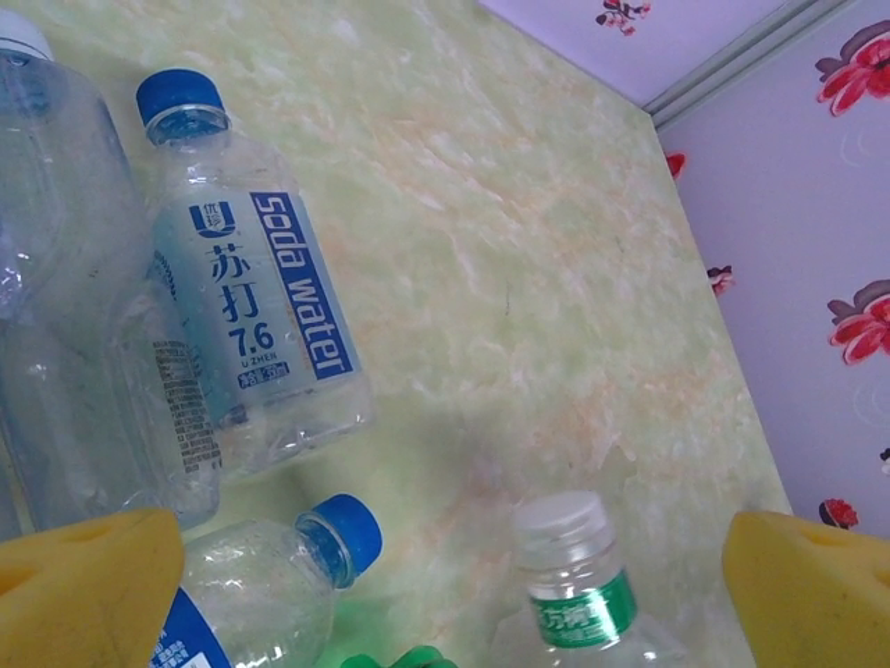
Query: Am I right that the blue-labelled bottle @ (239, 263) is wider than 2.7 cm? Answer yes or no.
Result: Yes.
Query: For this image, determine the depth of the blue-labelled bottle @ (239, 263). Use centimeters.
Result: 18.7 cm.
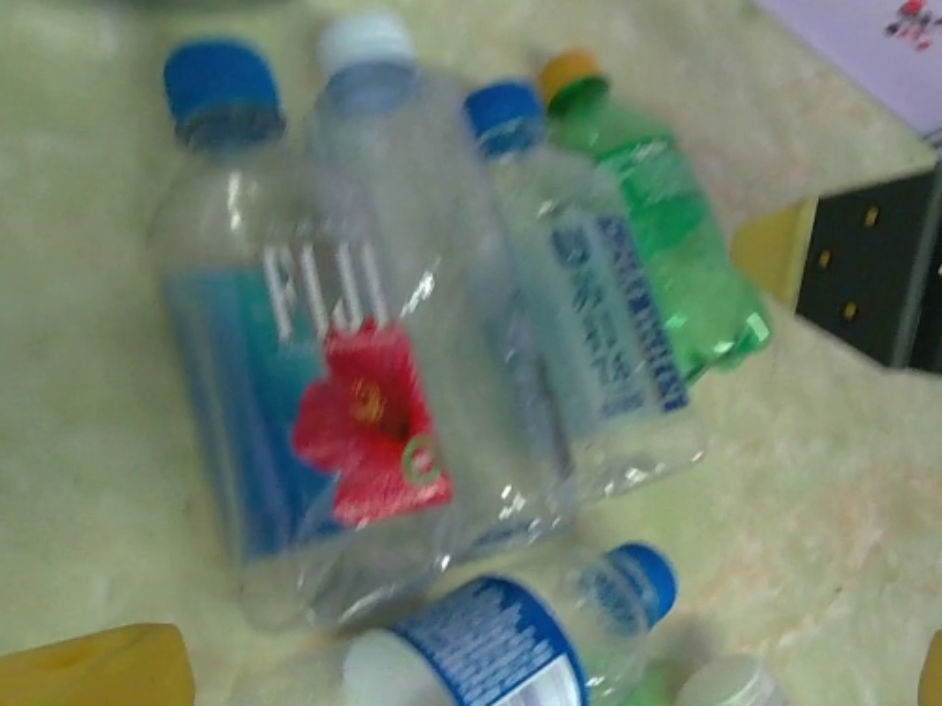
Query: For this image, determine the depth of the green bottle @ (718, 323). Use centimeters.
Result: 29.5 cm.
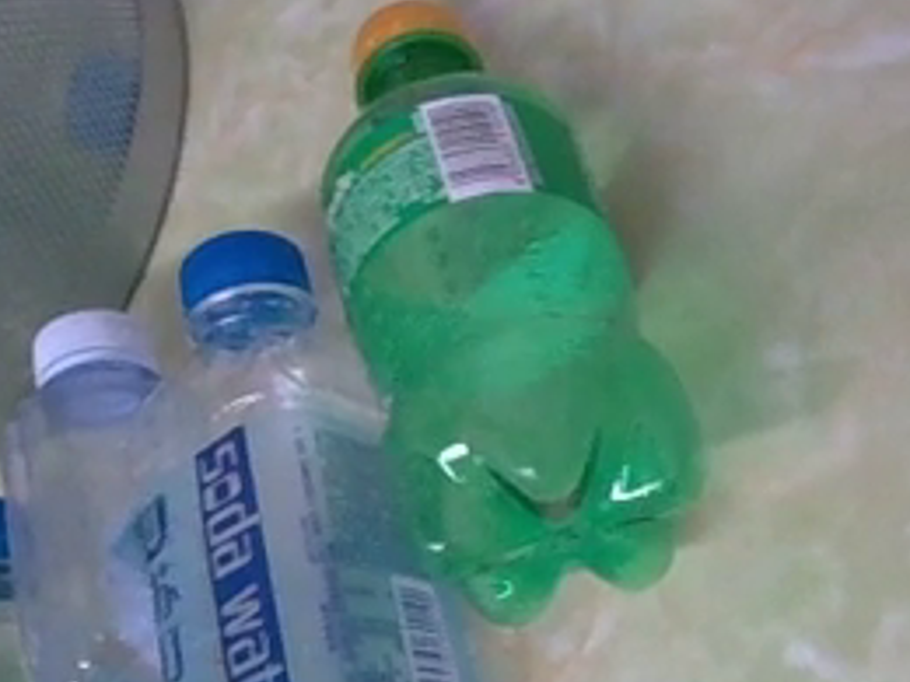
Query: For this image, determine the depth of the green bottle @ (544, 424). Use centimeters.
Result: 24.7 cm.
